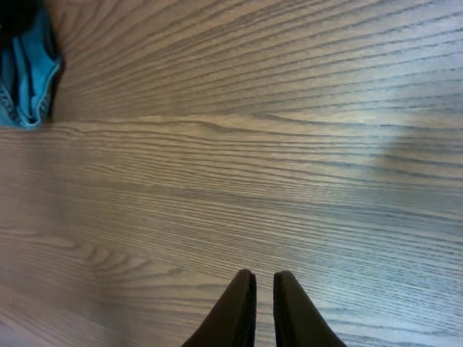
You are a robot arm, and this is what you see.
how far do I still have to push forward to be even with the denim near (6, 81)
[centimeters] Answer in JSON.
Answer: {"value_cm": 31}
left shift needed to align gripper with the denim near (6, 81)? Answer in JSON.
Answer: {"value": true}
